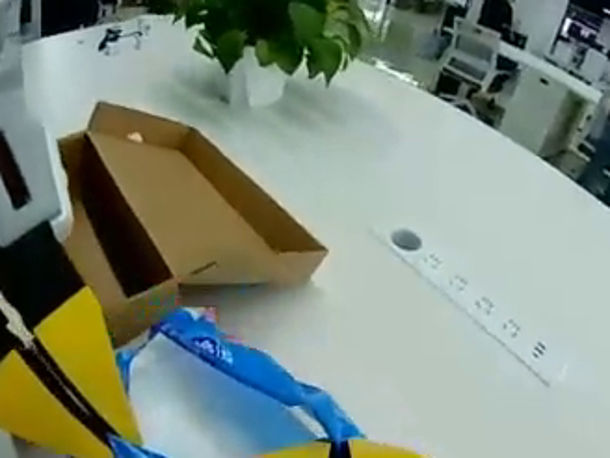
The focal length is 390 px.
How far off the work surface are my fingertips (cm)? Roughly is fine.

17 centimeters

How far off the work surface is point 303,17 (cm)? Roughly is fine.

20 centimeters

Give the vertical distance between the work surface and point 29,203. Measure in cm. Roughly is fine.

23 centimeters

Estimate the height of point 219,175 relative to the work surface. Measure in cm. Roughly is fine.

3 centimeters

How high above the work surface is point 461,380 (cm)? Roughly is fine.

0 centimeters

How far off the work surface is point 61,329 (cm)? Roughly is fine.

21 centimeters

